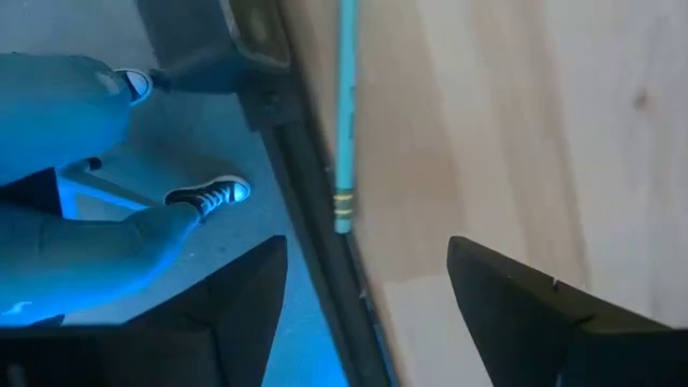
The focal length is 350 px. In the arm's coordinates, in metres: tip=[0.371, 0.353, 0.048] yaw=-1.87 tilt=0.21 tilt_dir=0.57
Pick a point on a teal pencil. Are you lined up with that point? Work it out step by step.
Teal pencil: at (345, 118)
Going straight down, the gripper lands at: (383, 209)
Offset right in the picture: about -0.017 m
Offset up in the picture: about 0.040 m
Picture right, in the arm's axes = (cos(yaw), sin(yaw)) = (cos(-1.87), sin(-1.87)) = (-0.295, -0.956)
Picture up, in the arm's axes = (-sin(yaw), cos(yaw)) = (0.956, -0.295)
Move = offset right * picture right + offset up * picture up = -0.017 * (-0.295, -0.956) + 0.040 * (0.956, -0.295) = (0.043, 0.004) m
Goal = tip + move = (0.371, 0.353) + (0.043, 0.004) = (0.414, 0.357) m
Length of the move = sqrt(0.043^2 + 0.004^2) = 0.043 m
Lined up (within 0.02 m)? 0.043 >= 0.02, so no
